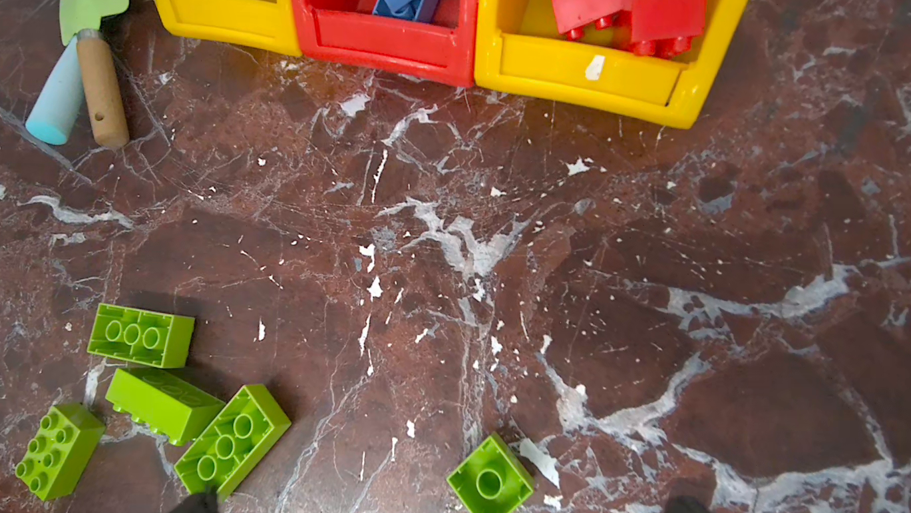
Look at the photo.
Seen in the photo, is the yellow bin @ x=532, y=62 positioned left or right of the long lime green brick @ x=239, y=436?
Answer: Right
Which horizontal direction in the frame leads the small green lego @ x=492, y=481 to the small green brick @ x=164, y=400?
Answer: Left
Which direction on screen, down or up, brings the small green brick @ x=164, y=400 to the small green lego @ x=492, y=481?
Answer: Down
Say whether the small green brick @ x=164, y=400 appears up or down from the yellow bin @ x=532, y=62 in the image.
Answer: Down
